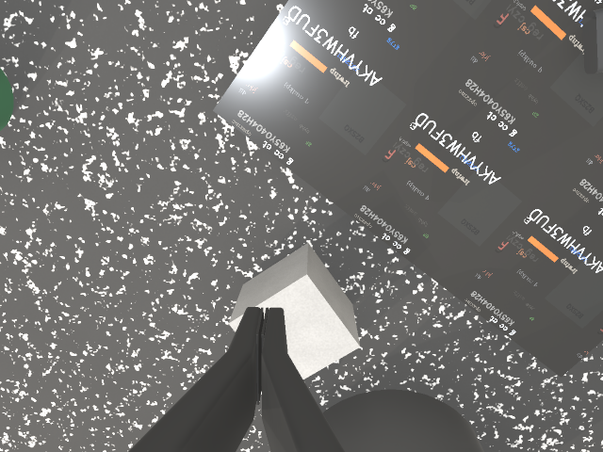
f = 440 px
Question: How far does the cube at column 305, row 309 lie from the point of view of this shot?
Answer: 14.9cm

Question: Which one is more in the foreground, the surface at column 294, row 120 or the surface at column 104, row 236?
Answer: the surface at column 294, row 120

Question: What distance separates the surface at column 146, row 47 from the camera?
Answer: 15.8cm

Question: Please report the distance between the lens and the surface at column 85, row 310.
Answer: 18.8cm

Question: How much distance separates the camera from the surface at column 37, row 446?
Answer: 21.0cm

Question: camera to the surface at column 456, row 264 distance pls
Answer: 16.5cm

